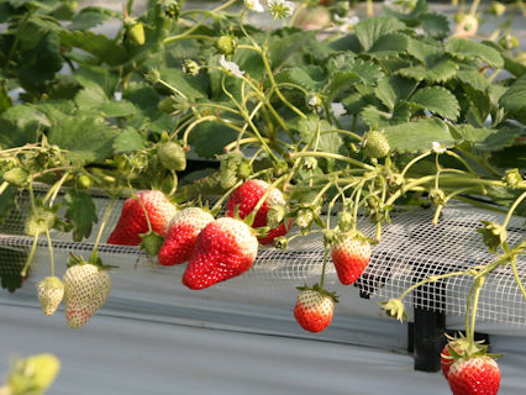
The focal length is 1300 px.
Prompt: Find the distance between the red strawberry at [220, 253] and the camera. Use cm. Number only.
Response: 72.0

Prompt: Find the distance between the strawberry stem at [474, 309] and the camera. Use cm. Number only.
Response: 68.4

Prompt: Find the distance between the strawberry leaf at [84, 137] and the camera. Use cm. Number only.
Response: 85.4

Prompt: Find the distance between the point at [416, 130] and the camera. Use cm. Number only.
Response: 79.9

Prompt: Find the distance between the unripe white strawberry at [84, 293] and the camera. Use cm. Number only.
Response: 75.9

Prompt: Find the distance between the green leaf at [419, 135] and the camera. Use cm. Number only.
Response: 79.3

